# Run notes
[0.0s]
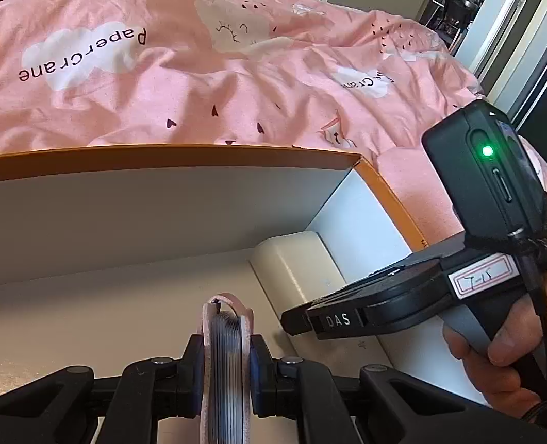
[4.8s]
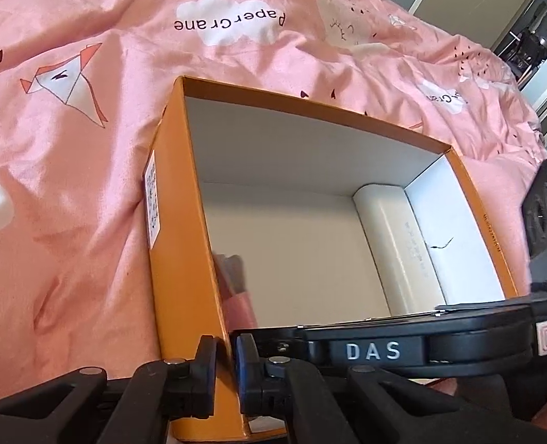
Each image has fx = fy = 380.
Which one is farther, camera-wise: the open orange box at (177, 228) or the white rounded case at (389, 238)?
white rounded case
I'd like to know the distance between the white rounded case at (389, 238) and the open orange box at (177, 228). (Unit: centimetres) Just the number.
24.1
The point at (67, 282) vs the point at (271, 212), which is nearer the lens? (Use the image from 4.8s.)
point at (67, 282)
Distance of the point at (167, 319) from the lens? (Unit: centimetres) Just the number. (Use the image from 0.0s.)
24.6
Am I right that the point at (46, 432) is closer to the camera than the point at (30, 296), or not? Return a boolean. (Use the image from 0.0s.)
True
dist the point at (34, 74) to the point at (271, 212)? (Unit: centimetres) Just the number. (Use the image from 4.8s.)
28.2
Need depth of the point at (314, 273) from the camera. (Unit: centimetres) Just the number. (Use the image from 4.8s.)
34.3
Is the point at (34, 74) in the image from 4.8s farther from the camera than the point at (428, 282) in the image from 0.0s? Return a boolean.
True
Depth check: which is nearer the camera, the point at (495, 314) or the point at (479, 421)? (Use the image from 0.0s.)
point at (479, 421)
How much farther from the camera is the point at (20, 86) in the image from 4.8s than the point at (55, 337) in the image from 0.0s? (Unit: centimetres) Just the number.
9.6
